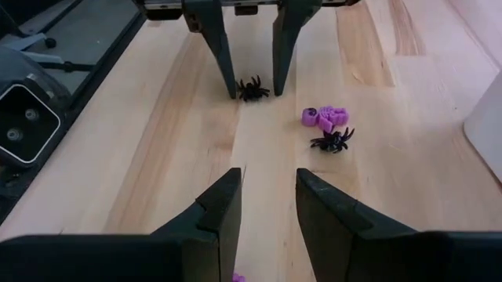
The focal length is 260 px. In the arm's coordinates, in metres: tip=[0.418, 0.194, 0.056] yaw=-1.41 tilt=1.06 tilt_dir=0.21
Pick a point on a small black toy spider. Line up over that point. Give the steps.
Small black toy spider: pixel (330, 143)
Going straight down, the gripper lands at: (276, 233)
Offset right in the picture ~ 0.044 m
Offset up in the picture ~ 0.063 m
Picture right, in the arm's axes = (cos(yaw), sin(yaw)) = (cos(-1.41), sin(-1.41)) = (0.160, -0.987)
Picture up, in the arm's axes = (-sin(yaw), cos(yaw)) = (0.987, 0.160)
Move = offset right * picture right + offset up * picture up = 0.044 * (0.160, -0.987) + 0.063 * (0.987, 0.160) = (0.069, -0.033) m
New position = tip + move = (0.418, 0.194) + (0.069, -0.033) = (0.487, 0.161) m
Distance to move = sqrt(0.069**2 + (-0.033)**2) = 0.076 m
Lined up to begin with (within 0.02 m)? 0.076 >= 0.02, so no
